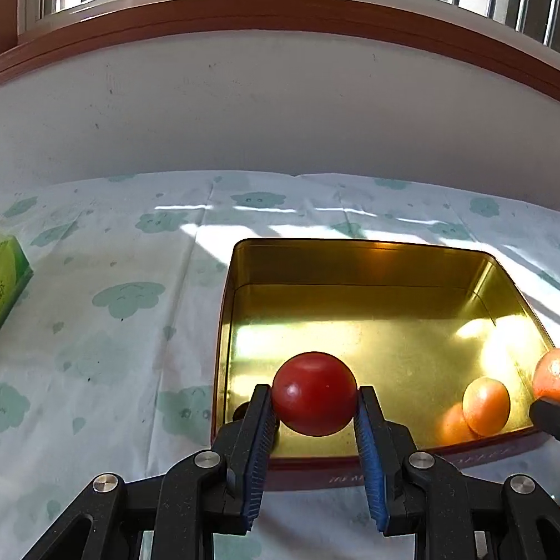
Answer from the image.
Horizontal centring check: should the open gold tin at <367, 313> move left or right, with the camera held still?
(A) right
(B) left
-> B
Would the round red fruit at <314, 386> turn out too wide for fingers spreading to 1 cm?
(A) Yes
(B) No
-> A
From the camera's viewpoint, does the open gold tin at <367, 313> sit closer or farther than the round red fruit at <314, 386>?
(A) farther
(B) closer
-> A
